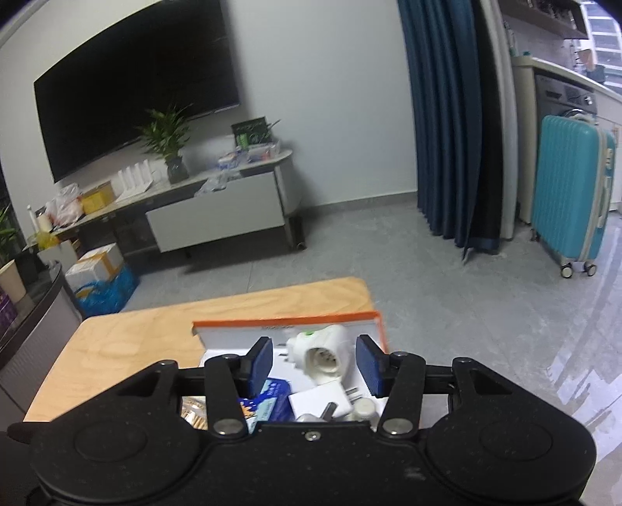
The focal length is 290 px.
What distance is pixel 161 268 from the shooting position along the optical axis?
149.6 centimetres

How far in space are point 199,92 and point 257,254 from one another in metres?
0.920

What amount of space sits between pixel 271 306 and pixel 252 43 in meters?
1.476

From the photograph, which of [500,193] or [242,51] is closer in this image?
[500,193]

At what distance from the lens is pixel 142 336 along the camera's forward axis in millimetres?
416

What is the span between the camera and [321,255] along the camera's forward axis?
4.377 feet

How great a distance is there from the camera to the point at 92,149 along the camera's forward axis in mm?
1245

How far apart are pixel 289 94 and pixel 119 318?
1.363 metres

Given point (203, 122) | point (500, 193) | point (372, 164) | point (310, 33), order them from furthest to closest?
point (372, 164) > point (203, 122) > point (310, 33) > point (500, 193)

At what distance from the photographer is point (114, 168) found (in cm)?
137.8

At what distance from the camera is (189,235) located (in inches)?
47.59

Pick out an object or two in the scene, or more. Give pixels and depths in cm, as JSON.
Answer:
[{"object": "white plug", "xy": [323, 352], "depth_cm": 28.5}]

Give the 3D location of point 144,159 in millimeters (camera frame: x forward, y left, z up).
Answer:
(1376, 979, 662)

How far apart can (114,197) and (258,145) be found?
0.967 meters

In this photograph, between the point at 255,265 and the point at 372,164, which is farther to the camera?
the point at 372,164

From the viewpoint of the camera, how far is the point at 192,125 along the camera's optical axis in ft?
4.431

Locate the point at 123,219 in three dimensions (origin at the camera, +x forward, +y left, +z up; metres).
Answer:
(1.273, 1.002, 0.289)

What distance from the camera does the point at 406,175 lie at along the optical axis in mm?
1598
